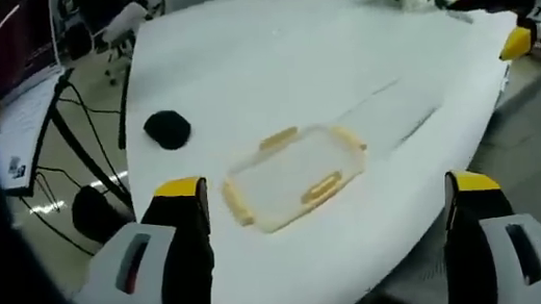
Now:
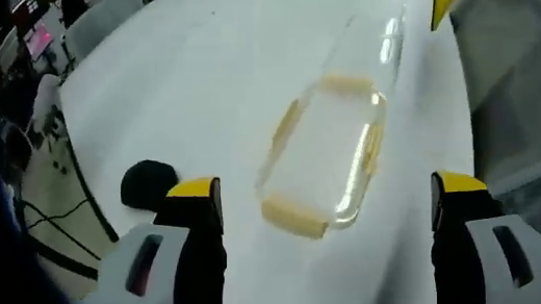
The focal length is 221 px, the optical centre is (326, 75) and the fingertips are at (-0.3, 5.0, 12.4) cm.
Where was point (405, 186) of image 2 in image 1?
[338, 229]
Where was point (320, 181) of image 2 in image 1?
[270, 193]
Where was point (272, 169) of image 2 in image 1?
[246, 168]
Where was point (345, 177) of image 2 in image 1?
[286, 201]
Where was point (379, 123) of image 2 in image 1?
[343, 178]
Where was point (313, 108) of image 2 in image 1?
[304, 144]
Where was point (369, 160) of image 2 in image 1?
[314, 199]
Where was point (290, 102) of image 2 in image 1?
[289, 126]
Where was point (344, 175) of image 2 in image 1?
[286, 200]
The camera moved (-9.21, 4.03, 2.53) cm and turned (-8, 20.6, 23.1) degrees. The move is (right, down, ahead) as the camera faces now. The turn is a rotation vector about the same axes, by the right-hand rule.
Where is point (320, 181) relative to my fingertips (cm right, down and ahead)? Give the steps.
Same point in image 1: (270, 193)
Lens distortion: large, but it has little effect on this depth
Corrected for the turn = (270, 193) rotated by (8, -20.6, -23.1) degrees = (235, 197)
Parallax in x = 235 - 320 = -85 px
Pixels from centre = 235 - 326 = -91 px
Depth = (focal length × move right - pixels from centre × move ahead) / parallax = (221 × (-9.21) - (-91) × 2.53) / (-85) = (-2035.41 - (-230.23)) / (-85) = -1805.18 / (-85) = 21.2 cm
Right of the camera ≈ -0.5 cm
Down from the camera ≈ 11.0 cm
From the fingertips = (right, down, depth) - fingertips = (-0.5, 11.0, 21.2) - (-0.3, 5.0, 12.4) = (-0.2, 6.0, 8.8) cm
Between the fingers? no
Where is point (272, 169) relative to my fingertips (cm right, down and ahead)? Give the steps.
Same point in image 1: (246, 168)
Lens distortion: large, but it has little effect on this depth
Corrected for the turn = (246, 168) rotated by (8, -20.6, -23.1) degrees = (196, 190)
Parallax in x = 196 - 272 = -76 px
Pixels from centre = 196 - 326 = -130 px
Depth = (focal length × move right - pixels from centre × move ahead) / parallax = (221 × (-9.21) - (-130) × 2.53) / (-76) = (-2035.41 - (-328.9)) / (-76) = -1706.51 / (-76) = 22.5 cm
Right of the camera ≈ -6.0 cm
Down from the camera ≈ 10.3 cm
From the fingertips = (right, down, depth) - fingertips = (-6.0, 10.3, 22.5) - (-0.3, 5.0, 12.4) = (-5.7, 5.3, 10.1) cm
Between the fingers? no
